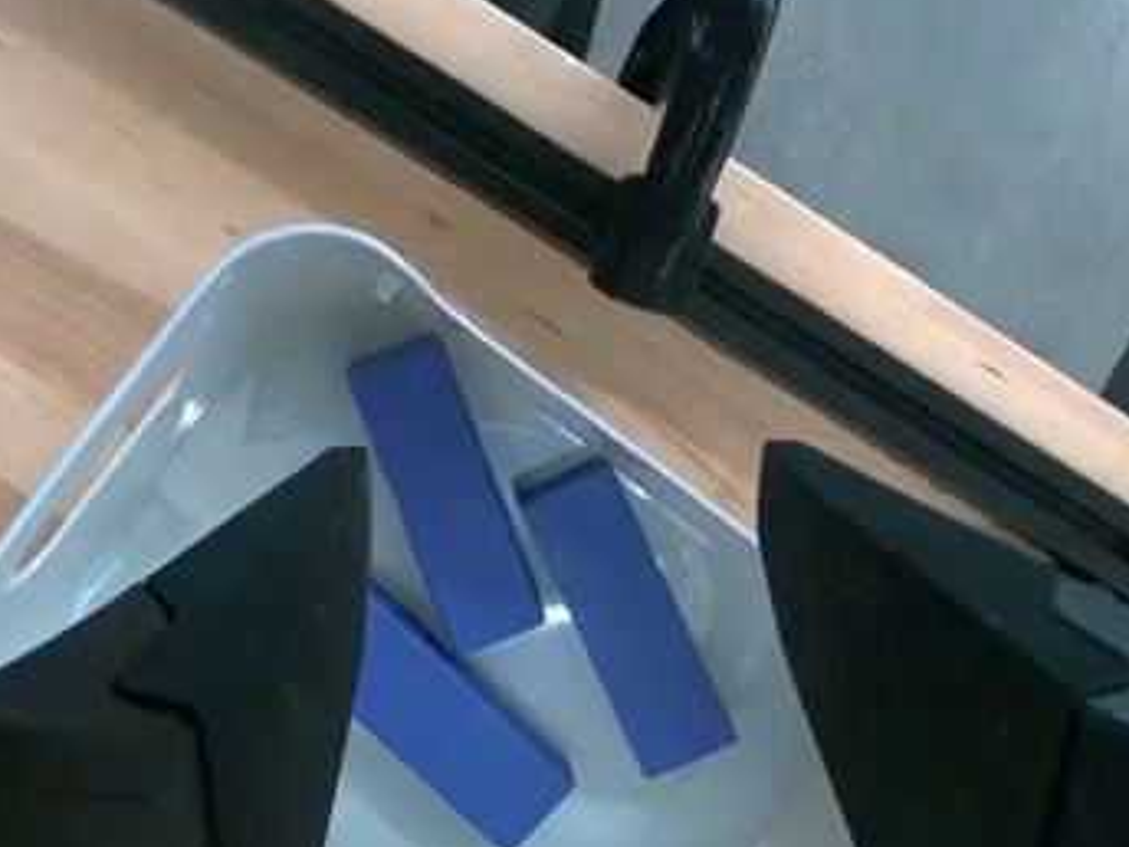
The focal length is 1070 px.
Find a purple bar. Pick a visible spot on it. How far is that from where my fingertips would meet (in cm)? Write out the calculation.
Where the fingertips would meet: at (579, 487), depth: about 10.9 cm
Purple bar: at (641, 658), depth: about 26.6 cm
Ahead = object depth - fingertip depth = 26.6 - 10.9 = 15.7 cm
Right of the fingertips: about 3.1 cm
Down from the fingertips: about 7.0 cm
Straight-line distance = sqrt(ahead^2 + right^2 + down^2) = sqrt(15.7^2 + 3.1^2 + 7.0^2) = 17.5 cm
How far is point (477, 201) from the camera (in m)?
0.279
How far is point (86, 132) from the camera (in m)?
0.274
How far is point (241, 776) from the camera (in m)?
0.067
